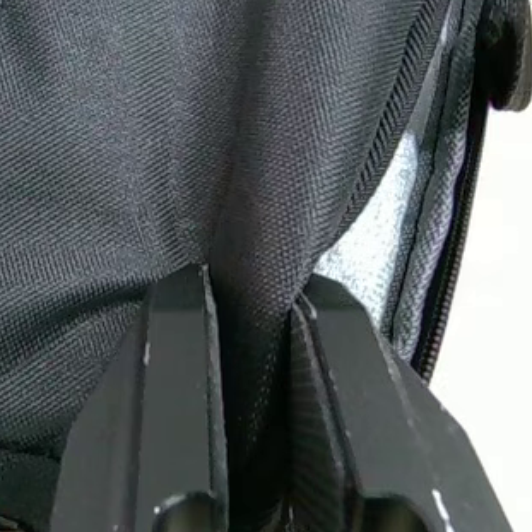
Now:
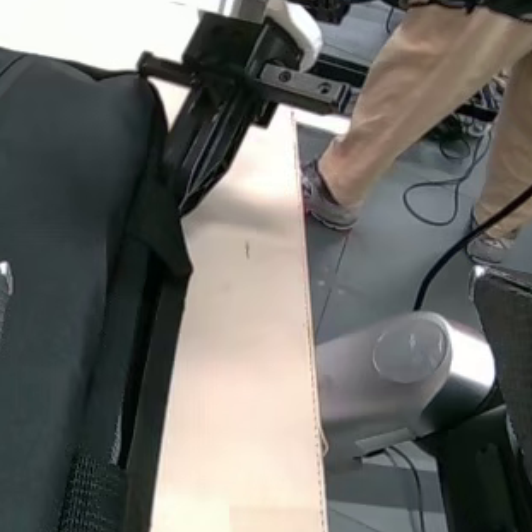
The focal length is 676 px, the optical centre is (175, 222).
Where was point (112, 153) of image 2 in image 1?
out of view
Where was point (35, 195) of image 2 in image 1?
out of view
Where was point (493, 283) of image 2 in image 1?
on the gripper
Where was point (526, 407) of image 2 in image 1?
on the gripper
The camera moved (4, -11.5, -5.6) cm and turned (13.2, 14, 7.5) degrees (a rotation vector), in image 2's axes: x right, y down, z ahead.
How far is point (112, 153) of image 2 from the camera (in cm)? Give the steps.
Same point in image 1: out of view, so can't triangulate
Depth ~ 32.6 cm
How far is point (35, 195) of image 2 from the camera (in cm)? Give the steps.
Same point in image 1: out of view, so can't triangulate
Depth ~ 29.7 cm
